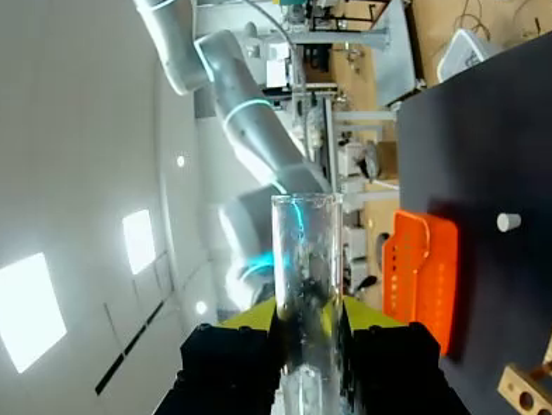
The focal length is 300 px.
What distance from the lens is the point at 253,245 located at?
0.435 metres

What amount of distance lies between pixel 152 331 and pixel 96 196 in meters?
1.632

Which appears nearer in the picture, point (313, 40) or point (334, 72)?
point (313, 40)

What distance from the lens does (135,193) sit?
10.018 feet

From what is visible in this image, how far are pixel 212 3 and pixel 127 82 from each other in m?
3.395

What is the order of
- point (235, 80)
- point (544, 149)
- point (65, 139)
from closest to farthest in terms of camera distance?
1. point (544, 149)
2. point (235, 80)
3. point (65, 139)

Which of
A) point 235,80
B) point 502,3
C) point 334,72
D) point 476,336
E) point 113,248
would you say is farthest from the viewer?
point 334,72

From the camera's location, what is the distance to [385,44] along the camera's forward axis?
6.714ft

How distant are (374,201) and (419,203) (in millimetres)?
2768

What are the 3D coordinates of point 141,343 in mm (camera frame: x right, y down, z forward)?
(-1425, 1421, 2654)

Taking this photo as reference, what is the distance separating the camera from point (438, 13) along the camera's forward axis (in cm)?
135.8

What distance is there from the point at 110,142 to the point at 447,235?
2897mm

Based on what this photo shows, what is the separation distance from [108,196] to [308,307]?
2.865 m

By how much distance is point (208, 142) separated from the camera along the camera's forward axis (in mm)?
5218

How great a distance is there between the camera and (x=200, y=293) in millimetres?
4710

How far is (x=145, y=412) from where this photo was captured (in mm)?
2281

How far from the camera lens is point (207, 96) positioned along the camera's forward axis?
516.0cm

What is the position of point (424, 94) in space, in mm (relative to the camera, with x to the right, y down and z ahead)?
(283, -214, 492)

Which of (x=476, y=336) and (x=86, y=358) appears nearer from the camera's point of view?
(x=476, y=336)

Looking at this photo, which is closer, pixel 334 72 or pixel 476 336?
pixel 476 336

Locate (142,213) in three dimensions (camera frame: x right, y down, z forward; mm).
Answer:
(-1493, 80, 3105)

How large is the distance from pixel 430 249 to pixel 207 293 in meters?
5.173

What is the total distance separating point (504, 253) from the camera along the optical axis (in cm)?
30.7
